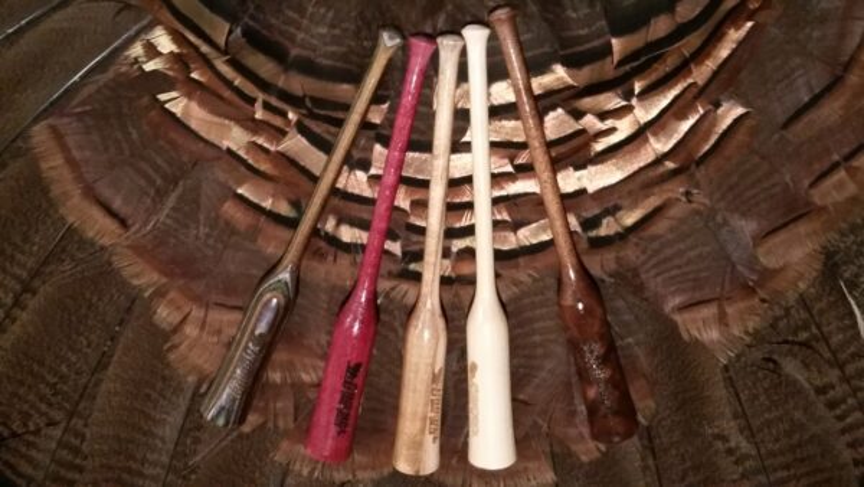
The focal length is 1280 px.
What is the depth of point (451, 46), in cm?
58.0
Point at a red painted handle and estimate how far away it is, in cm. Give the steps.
Location: (363, 293)
Edge pixels: (323, 460), (424, 36)
Size in the image = sqrt((424 - 323)^2 + (460 - 36)^2) = 436 px
Real size: about 20.0 cm
Distance from the camera = focal length * real size / size in the image = 1280 * 20.0 / 436 = 58.7 cm
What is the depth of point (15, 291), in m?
0.613
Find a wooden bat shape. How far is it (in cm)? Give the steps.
Location: (484, 297)
Edge pixels: (475, 25), (493, 466)
Size in the image = sqrt((493 - 475)^2 + (466 - 25)^2) = 441 px
Real size: about 20.3 cm
Distance from the camera = focal length * real size / size in the image = 1280 * 20.3 / 441 = 58.9 cm
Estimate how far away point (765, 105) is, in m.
0.589
